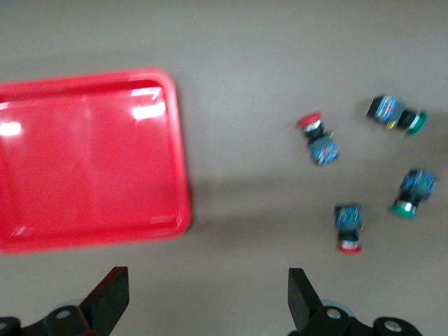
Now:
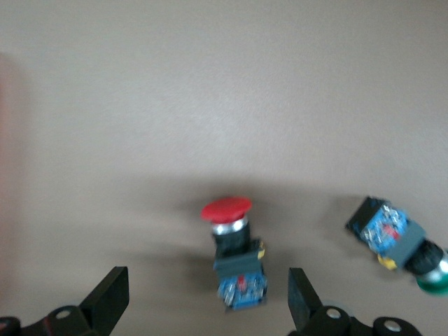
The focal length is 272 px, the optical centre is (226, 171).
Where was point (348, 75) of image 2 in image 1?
[352, 39]
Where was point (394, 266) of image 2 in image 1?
[393, 126]
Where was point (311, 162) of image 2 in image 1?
[343, 87]
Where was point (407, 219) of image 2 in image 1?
[396, 101]
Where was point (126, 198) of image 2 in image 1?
[255, 128]
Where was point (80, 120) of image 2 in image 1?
[224, 94]
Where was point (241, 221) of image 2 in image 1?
[317, 123]
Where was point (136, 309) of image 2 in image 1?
[272, 183]
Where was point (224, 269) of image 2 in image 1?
[315, 146]
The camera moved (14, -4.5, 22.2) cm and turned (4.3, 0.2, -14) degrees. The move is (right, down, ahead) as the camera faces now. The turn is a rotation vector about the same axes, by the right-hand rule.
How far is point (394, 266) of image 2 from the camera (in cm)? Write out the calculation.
Same point in image 1: (393, 126)
Lens distortion: small
With the camera's turn undone = (393, 126) rotated by (-4.3, -0.2, 14) degrees = (394, 188)
Shift in y = 188 - 266 = -78 px
Pixels from centre = 188 - 171 = 17 px
Depth = (focal length × move down - pixels from centre × move ahead) / shift = (272 × (-4.5) - 17 × 22.2) / (-78) = (-1224 - 377.4) / (-78) = -1601.4 / (-78) = 20.5 cm
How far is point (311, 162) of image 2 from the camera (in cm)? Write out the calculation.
Same point in image 1: (343, 87)
Lens distortion: small
With the camera's turn undone = (343, 87) rotated by (-4.3, -0.2, 14) degrees = (354, 139)
Shift in x = 354 - 311 = 43 px
Pixels from centre = 354 - 226 = 128 px
Depth = (focal length × move right - pixels from centre × move ahead) / shift = (272 × 14 - 128 × 22.2) / 43 = (3808 - 2841.6) / 43 = 966.4 / 43 = 22.5 cm
